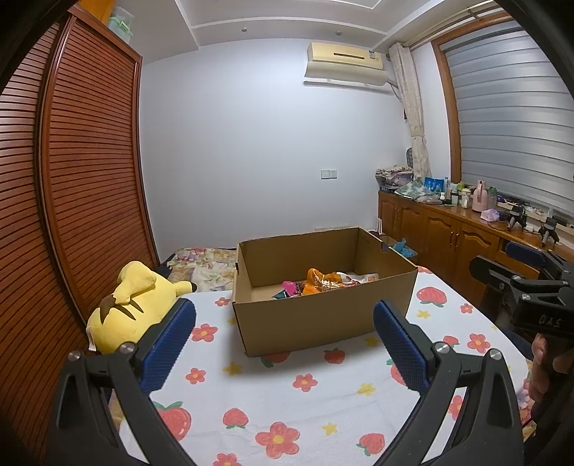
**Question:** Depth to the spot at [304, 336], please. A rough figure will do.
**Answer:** 0.3 meters or so.

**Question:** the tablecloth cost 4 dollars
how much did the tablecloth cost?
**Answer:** 4 dollars

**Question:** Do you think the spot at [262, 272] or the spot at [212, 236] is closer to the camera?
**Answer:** Should be the spot at [262, 272].

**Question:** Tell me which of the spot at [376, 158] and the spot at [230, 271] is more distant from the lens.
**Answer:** Probably the spot at [376, 158].

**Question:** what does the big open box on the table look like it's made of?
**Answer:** it looks like it's made of brown cardboard.

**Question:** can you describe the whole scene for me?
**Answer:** it's a room with a table covered in a white cloth printed with strawberries and flowers, and an open box with some colorful items inside sits on it. there's a yellow plush on the left near tall slatted wooden doors, and a wooden counter with assorted things on it runs along the right under a window with blinds. an air conditioner is mounted high on the back wall, and black gripper parts show in the foreground.

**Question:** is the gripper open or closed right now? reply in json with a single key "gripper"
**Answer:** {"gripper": "open"}

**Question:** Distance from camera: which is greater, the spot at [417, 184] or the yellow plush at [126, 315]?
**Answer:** The spot at [417, 184] sits farther back.

